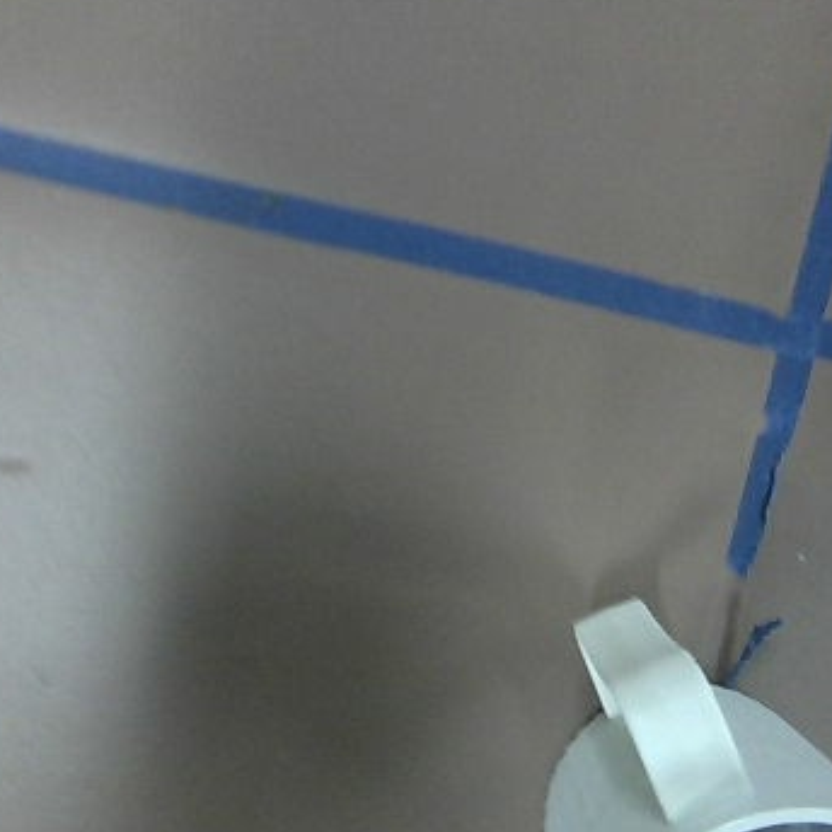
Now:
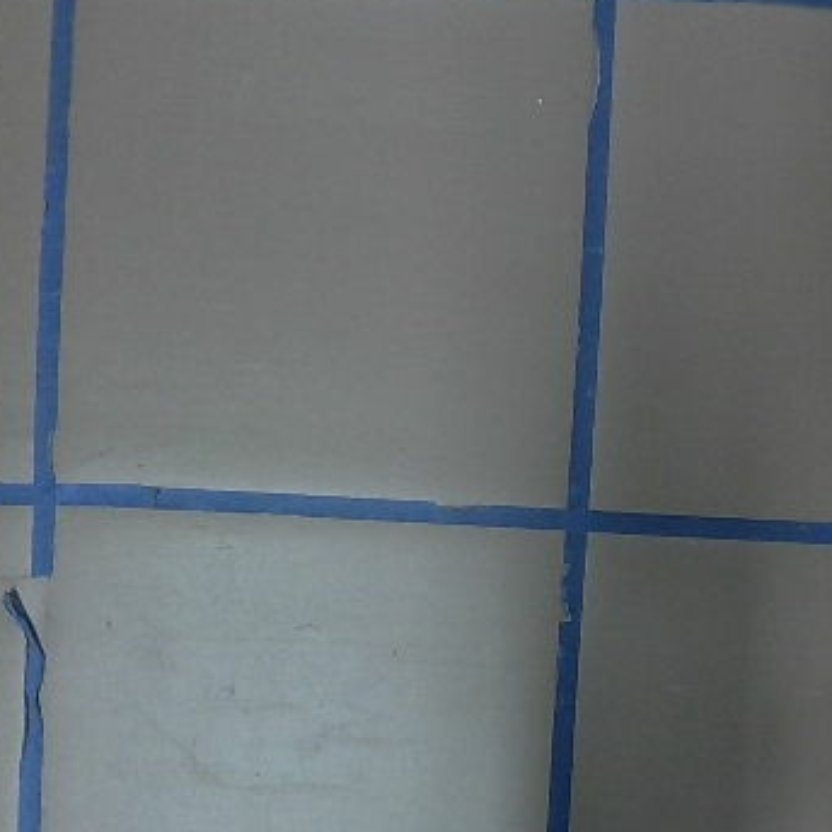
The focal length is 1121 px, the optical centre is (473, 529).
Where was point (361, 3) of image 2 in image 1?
out of view
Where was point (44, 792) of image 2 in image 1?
out of view
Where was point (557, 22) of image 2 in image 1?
out of view
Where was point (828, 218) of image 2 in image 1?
out of view
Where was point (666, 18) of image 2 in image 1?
out of view
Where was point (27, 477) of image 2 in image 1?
out of view
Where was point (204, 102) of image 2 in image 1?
out of view
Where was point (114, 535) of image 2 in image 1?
out of view
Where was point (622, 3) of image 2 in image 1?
out of view
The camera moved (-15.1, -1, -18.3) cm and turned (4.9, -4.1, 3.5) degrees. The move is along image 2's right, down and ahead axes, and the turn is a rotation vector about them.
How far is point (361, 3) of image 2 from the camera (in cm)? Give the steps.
Match in image 1: out of view, so can't triangulate
Depth ≈ 49.5 cm
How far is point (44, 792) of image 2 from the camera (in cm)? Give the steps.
Match in image 1: out of view, so can't triangulate
Depth ≈ 51.0 cm
